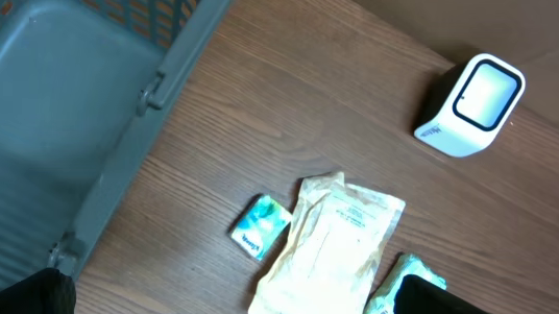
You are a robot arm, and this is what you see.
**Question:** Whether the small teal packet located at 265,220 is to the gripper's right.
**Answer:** Yep

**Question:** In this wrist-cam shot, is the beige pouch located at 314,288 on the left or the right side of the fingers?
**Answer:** Right

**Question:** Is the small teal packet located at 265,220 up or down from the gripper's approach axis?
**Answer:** Down

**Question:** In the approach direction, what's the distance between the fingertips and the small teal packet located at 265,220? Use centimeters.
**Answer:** Approx. 29.6cm

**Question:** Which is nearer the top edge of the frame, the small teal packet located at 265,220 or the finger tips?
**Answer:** The small teal packet located at 265,220

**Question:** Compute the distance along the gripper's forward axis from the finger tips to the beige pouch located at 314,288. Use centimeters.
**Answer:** Approx. 25.4cm

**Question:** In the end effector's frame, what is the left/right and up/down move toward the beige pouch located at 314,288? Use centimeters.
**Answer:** Right 10.8cm, down 25.7cm

